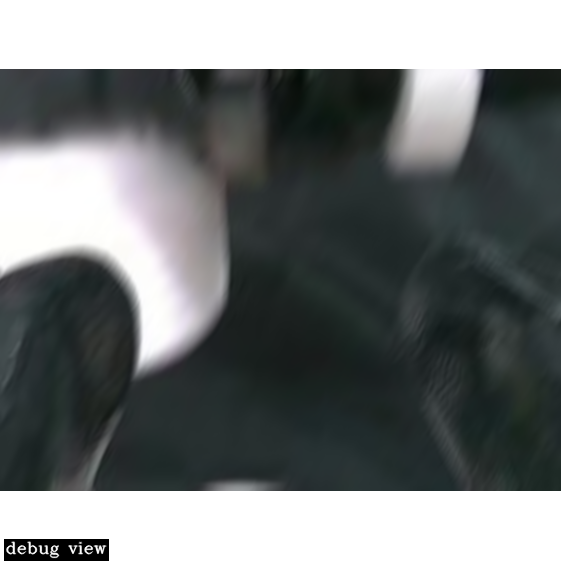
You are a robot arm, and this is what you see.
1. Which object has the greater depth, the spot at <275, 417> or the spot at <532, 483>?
The spot at <275, 417>
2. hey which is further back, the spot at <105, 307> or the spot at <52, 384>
The spot at <105, 307>
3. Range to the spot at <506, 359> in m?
About 0.078 m
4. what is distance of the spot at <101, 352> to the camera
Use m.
About 0.091 m
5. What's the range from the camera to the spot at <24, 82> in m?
About 0.122 m
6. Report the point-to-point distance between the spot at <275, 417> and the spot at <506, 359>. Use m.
About 0.176 m
